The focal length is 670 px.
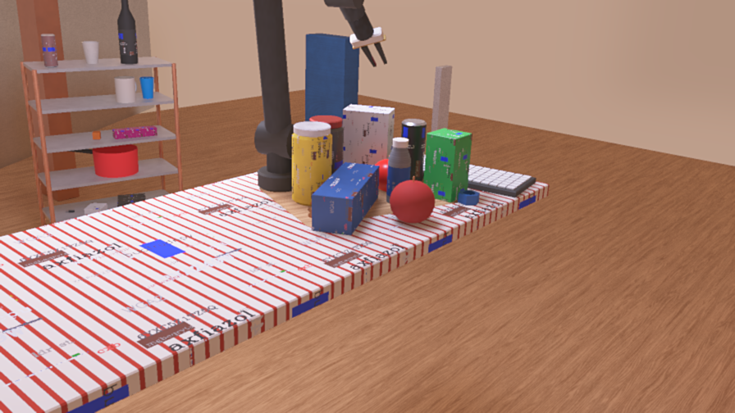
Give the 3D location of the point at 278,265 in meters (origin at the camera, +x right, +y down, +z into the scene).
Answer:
(-0.138, 0.091, 1.045)

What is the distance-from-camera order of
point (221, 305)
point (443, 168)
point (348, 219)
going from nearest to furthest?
1. point (221, 305)
2. point (348, 219)
3. point (443, 168)

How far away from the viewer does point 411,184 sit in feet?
3.98

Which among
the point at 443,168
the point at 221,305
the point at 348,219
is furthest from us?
the point at 443,168

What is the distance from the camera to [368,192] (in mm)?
1272

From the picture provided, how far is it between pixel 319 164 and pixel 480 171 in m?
0.42

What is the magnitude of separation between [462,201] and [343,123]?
1.000ft

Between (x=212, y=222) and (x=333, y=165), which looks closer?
(x=212, y=222)

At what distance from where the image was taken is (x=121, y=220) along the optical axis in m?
1.20

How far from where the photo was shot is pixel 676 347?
254.8 centimetres

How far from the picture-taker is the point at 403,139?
1.31 metres

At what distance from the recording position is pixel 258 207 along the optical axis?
4.225 ft

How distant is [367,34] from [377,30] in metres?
0.04

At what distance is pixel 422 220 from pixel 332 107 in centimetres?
176.0

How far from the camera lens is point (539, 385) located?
2.28 m

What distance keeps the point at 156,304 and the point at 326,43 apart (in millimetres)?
2097

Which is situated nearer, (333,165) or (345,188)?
(345,188)

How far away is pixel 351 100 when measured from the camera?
288.9 cm

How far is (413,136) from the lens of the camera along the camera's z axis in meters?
1.43

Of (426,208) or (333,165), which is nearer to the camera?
(426,208)

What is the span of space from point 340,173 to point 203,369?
1.28 metres

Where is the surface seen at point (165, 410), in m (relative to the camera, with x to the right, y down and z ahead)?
(-0.621, 0.629, 2.073)

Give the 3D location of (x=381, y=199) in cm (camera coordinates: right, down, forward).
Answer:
(2.9, -1.4, 136.0)
